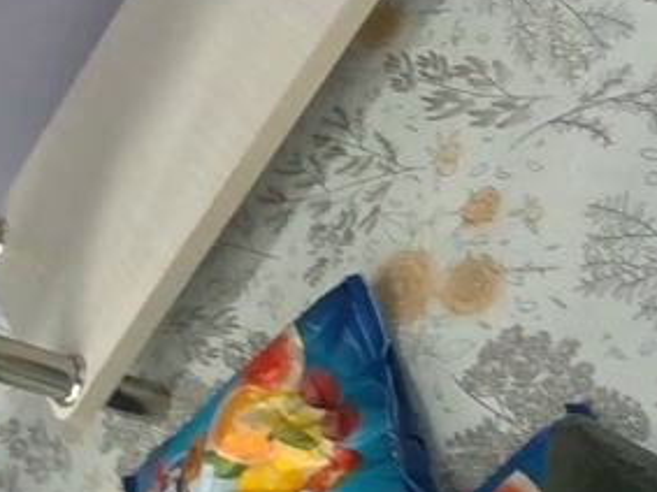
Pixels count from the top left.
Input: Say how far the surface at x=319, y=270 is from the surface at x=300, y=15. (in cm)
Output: 13
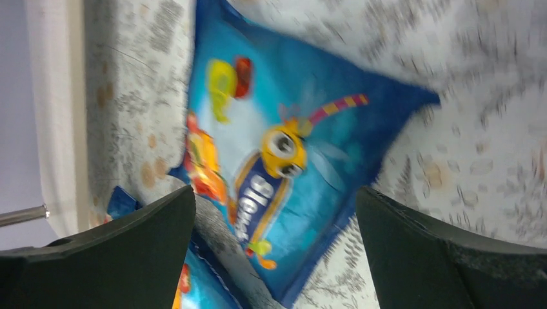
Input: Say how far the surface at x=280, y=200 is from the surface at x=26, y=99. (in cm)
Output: 70
